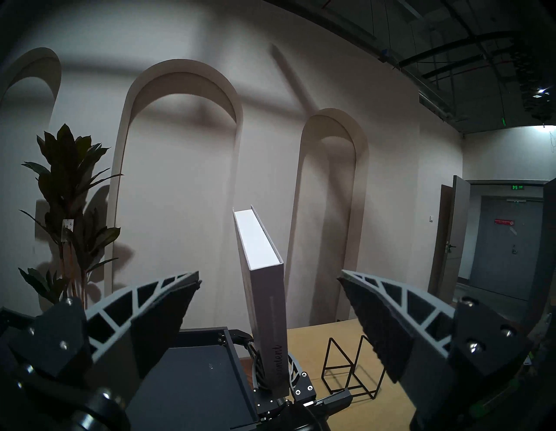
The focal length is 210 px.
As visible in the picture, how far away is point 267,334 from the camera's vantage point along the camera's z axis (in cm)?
20.7

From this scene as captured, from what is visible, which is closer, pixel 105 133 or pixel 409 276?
pixel 105 133

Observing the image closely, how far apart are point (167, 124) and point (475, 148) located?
4.823 m

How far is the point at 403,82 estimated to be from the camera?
7.372ft

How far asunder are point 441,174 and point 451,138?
2.660 ft

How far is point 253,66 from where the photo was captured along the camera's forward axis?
1.510 meters

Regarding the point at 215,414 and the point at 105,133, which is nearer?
the point at 215,414

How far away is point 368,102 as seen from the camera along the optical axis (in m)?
2.008

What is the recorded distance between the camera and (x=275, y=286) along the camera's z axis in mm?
188

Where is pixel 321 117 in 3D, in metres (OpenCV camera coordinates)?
(0.457, -0.944, 2.000)

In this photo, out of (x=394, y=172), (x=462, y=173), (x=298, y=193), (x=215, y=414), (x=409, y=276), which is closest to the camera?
(x=215, y=414)

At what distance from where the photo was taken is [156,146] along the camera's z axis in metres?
1.458

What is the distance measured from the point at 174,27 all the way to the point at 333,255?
2385 millimetres

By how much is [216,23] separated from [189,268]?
189.7 cm

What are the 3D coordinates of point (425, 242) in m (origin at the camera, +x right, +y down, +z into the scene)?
(2.218, 0.417, 2.883)

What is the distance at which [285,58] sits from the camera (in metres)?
1.614

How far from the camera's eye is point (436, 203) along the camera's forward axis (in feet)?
9.710

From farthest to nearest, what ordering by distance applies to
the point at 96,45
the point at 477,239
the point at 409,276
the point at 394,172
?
the point at 477,239 > the point at 409,276 > the point at 394,172 > the point at 96,45

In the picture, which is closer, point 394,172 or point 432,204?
point 394,172

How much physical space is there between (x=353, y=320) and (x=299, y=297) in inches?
44.83

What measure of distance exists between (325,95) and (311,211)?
106.1 cm

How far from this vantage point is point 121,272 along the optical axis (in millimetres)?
1411

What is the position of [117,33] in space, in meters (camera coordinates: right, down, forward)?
(-1.082, -1.249, 1.094)
